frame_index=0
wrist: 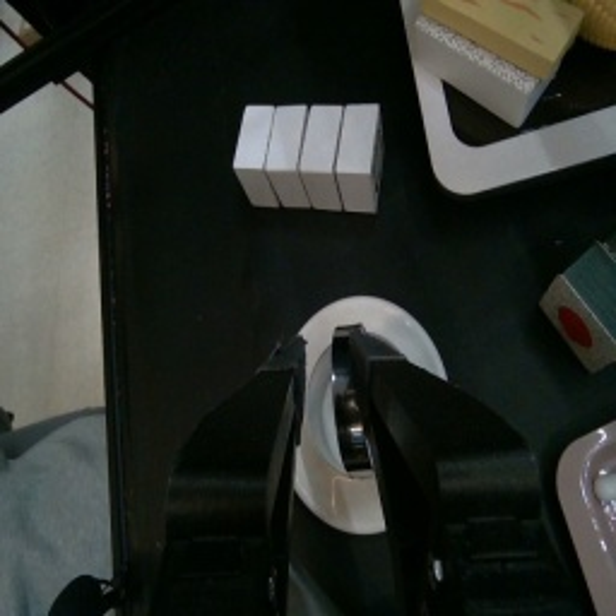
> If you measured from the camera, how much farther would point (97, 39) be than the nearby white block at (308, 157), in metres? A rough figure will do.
0.16 metres
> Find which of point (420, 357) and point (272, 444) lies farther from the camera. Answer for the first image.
point (420, 357)
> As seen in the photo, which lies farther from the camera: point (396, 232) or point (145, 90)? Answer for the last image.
point (145, 90)
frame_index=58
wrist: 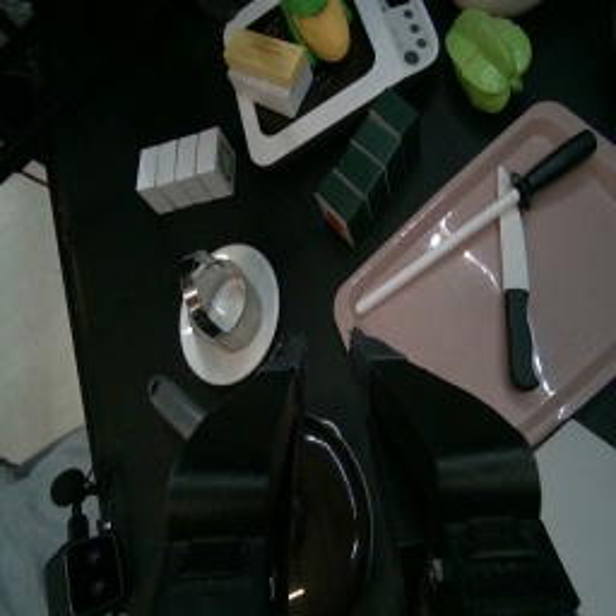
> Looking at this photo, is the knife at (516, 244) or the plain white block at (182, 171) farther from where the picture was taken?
the plain white block
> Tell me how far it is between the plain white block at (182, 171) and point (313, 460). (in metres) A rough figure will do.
0.24 metres
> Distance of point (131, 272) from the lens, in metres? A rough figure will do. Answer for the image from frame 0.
0.31 metres
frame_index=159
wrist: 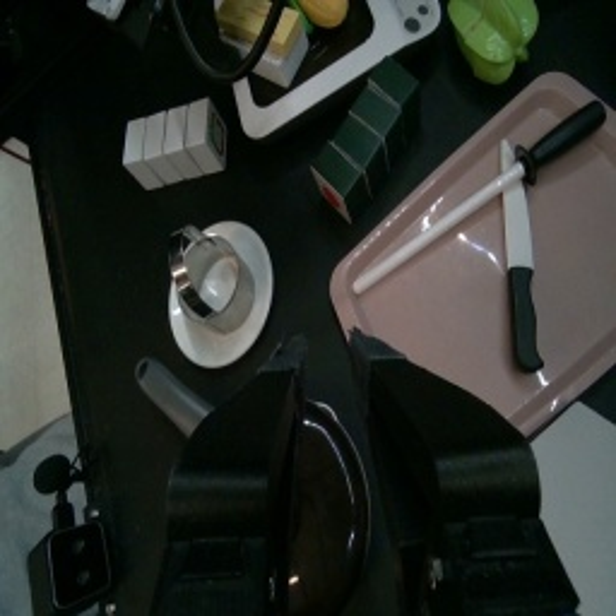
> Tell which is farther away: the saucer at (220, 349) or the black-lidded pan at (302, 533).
the saucer
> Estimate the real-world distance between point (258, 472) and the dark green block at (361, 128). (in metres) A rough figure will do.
0.26 metres
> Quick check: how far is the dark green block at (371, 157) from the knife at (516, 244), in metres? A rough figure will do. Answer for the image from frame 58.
0.12 metres
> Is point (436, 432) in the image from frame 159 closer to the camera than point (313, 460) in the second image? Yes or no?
yes
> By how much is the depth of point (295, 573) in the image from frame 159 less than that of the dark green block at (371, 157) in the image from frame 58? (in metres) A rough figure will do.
0.05 metres
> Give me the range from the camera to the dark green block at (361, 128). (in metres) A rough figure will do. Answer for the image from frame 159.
0.30 metres
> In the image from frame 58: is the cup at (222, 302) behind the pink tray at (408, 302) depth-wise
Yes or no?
yes
